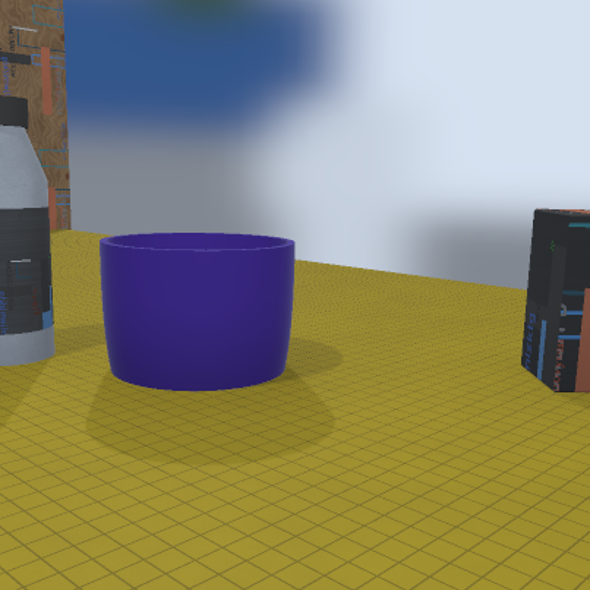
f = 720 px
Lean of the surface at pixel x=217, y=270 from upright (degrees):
0
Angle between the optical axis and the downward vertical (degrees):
81
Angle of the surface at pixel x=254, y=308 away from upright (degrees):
2
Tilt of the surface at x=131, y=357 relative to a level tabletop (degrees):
84
